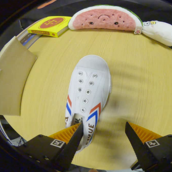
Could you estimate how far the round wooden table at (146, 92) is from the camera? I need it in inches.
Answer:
Roughly 6.0 in.
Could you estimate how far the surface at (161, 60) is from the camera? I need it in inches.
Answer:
Roughly 6.8 in.
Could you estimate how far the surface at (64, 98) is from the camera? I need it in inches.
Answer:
Roughly 7.6 in.
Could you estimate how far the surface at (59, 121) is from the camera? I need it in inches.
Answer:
Roughly 6.9 in.
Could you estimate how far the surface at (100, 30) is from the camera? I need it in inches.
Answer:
Roughly 10.4 in.
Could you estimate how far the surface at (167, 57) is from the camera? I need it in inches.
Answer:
Roughly 6.7 in.
